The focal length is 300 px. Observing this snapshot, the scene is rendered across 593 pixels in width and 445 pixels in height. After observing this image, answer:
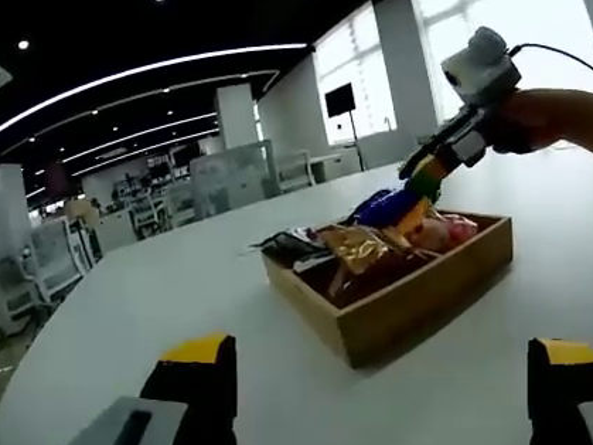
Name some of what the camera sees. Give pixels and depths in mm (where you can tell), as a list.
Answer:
- round white table [162,285]: 474 mm
- blue packet [381,207]
- wooden compartment tray [405,316]: 200 mm

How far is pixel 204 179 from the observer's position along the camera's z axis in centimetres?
141.1

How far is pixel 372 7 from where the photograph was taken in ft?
9.296

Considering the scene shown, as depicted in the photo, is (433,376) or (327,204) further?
(327,204)

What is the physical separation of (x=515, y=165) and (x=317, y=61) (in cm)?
444.0

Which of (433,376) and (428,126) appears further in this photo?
(428,126)

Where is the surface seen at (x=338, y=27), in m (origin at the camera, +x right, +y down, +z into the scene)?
(0.446, -2.783, 3.588)

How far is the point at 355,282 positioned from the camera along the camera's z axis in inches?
8.30

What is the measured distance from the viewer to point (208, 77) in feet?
15.266

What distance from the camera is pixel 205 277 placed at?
1.528 feet

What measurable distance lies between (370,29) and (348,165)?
179.3 centimetres

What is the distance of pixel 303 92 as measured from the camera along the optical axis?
4924 millimetres

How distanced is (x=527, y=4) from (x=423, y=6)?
1190 mm

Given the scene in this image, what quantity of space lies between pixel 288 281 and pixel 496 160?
2.769 ft

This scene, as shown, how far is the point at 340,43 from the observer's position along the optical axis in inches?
145.45

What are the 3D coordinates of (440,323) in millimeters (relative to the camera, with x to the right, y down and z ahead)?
(108, 82, 203)

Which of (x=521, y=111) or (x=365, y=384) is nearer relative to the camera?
(x=365, y=384)

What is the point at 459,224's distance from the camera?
0.237m
